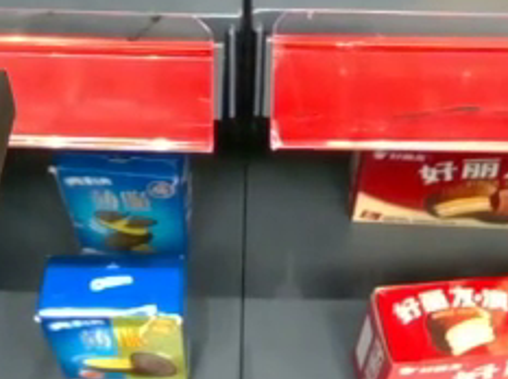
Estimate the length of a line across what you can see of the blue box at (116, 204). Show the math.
Actual span: about 10.4 cm
Edges: (66, 204), (188, 204)
Span in the image = 188 - 66 = 122 px
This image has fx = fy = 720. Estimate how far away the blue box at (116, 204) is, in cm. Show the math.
Depth = focal length * actual span / span in the image = 720 * 10.4 / 122 = 61.4 cm
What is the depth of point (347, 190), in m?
0.692
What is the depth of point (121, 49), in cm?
24.8
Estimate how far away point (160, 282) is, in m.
0.504
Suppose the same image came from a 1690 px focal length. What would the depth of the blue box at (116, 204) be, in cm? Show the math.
Depth = focal length * actual span / span in the image = 1690 * 10.4 / 122 = 144.1 cm
